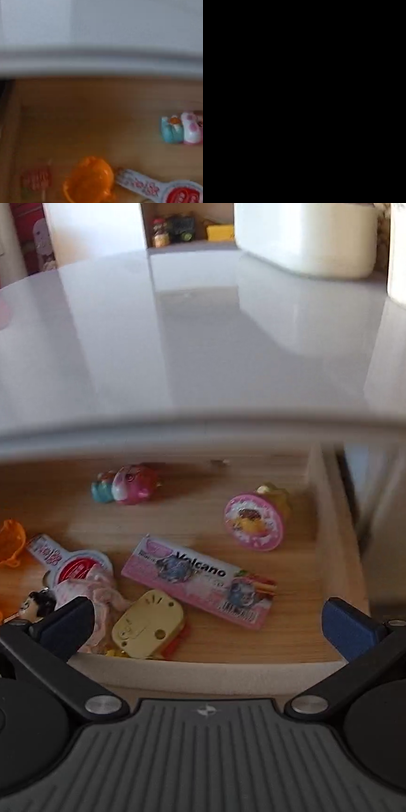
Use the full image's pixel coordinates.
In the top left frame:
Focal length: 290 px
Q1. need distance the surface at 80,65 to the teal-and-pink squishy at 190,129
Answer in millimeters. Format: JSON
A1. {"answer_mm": 182}

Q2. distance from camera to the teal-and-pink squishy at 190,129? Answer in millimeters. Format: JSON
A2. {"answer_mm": 323}

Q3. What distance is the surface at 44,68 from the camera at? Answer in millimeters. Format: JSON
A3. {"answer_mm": 195}

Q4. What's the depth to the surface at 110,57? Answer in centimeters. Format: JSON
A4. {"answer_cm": 19.2}

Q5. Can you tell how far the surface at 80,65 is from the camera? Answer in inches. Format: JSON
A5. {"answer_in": 7.7}

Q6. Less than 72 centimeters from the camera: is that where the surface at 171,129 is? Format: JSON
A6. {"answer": true}

